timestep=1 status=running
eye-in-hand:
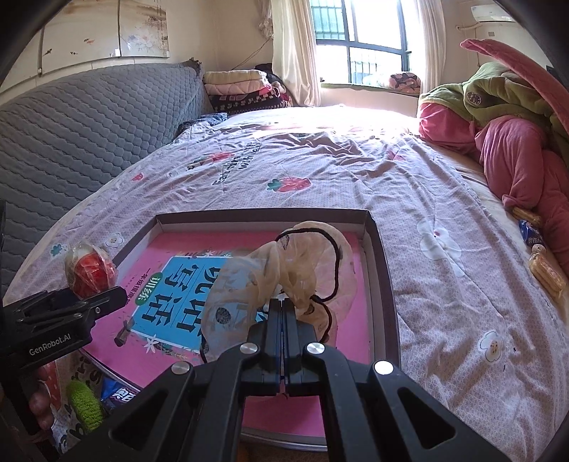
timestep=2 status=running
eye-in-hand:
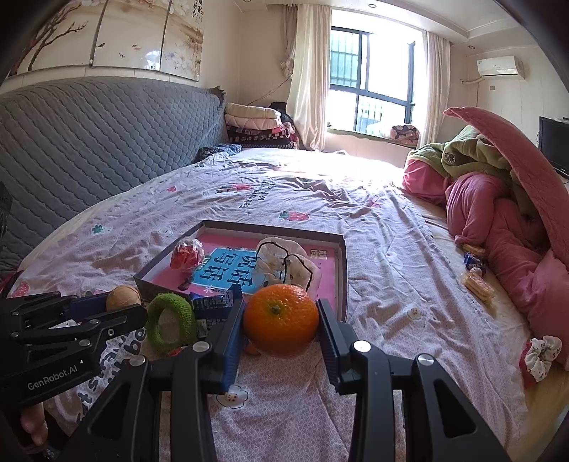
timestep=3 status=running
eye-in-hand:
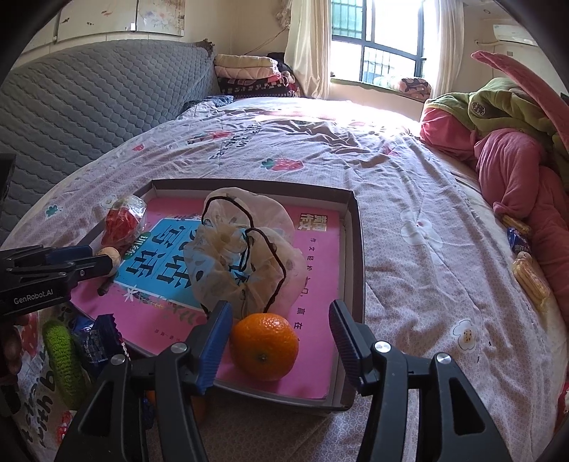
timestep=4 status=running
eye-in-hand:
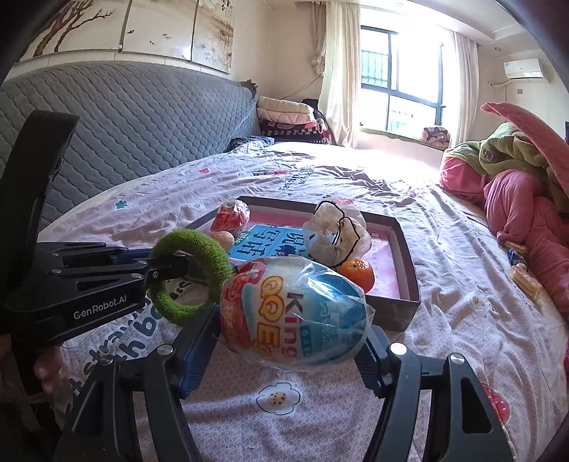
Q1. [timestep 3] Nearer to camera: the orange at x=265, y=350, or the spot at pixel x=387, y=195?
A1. orange at x=265, y=350

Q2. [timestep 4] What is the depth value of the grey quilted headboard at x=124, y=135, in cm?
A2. 58.8

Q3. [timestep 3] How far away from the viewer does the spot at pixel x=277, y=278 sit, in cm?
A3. 13.7

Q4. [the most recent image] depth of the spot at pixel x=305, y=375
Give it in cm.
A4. 14.9

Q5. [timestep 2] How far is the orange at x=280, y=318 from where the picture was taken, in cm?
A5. 9.5

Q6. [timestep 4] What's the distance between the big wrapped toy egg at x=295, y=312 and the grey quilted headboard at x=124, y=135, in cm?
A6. 91.7

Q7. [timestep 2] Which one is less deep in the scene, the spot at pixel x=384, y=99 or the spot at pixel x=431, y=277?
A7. spot at pixel x=431, y=277

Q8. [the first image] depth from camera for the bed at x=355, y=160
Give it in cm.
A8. 43.3

